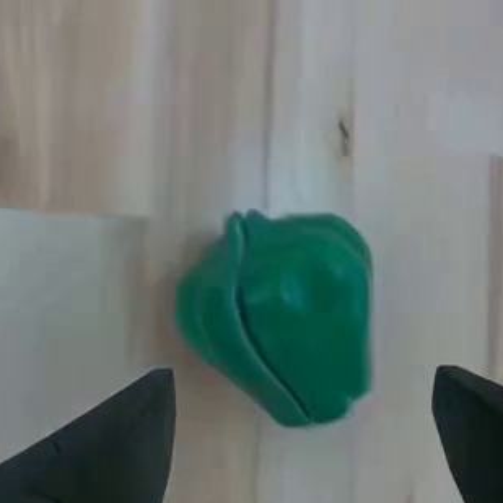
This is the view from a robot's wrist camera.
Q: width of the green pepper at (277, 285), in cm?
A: about 4.6 centimeters
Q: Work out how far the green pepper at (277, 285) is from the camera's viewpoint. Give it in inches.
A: about 4.6 inches
